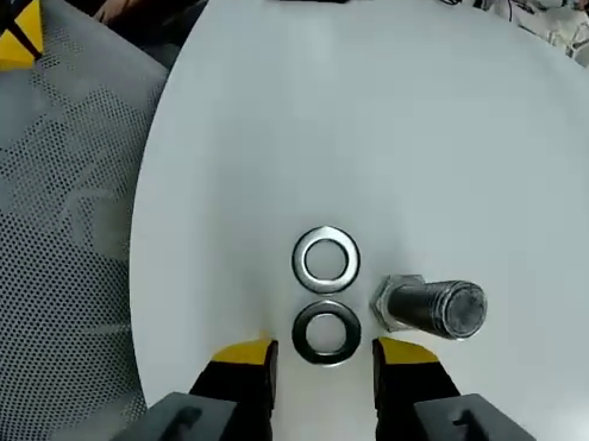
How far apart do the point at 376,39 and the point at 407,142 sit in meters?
0.13

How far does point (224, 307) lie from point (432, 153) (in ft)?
0.54

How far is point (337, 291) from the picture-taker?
130 millimetres

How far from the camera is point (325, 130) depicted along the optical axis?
159 millimetres

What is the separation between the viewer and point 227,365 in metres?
0.08

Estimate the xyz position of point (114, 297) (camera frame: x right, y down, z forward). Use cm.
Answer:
(-14.1, 5.7, 15.3)

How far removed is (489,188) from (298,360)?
6.73 inches

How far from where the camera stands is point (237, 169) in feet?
0.51

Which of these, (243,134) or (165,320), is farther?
(243,134)

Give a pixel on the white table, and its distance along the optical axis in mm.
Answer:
(418, 112), 159 mm

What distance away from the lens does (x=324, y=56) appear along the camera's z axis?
0.595 feet

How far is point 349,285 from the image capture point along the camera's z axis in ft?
0.43

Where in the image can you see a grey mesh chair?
(25,244)

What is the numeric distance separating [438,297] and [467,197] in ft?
0.35

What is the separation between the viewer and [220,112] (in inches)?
6.75

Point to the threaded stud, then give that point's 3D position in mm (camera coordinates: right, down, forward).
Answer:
[436, 307], at (44, 27, 66)

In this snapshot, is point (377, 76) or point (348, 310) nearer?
point (348, 310)

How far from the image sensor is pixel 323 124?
0.16m

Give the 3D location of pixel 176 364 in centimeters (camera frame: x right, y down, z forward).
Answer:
(-7.5, 8.8, 12.5)

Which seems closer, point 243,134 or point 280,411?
point 280,411
